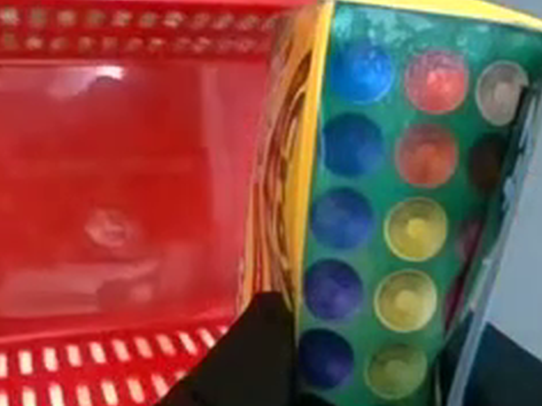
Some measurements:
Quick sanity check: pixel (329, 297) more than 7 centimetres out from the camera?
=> Yes
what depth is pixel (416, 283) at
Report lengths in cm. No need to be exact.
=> 9 centimetres
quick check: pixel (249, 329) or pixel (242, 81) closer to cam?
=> Pixel (249, 329)
